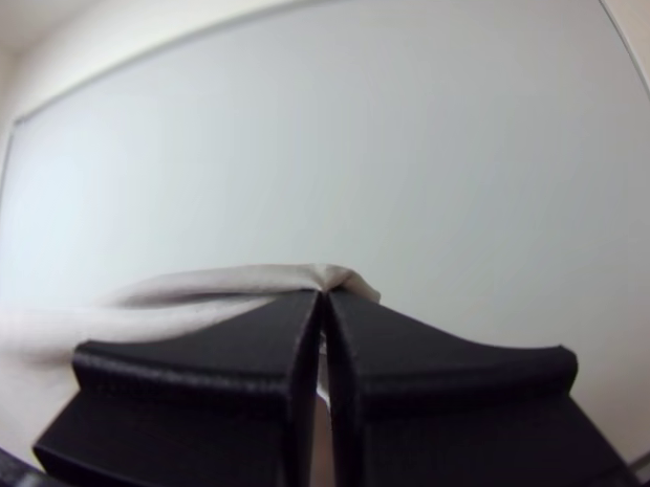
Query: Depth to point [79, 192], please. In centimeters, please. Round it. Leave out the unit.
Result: 68
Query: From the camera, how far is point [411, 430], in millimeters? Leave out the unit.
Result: 39
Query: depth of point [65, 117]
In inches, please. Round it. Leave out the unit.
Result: 29
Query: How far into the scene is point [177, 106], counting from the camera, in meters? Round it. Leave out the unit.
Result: 0.63
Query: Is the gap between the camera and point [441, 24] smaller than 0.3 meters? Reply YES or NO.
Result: NO.
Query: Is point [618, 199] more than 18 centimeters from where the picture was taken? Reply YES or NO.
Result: YES.
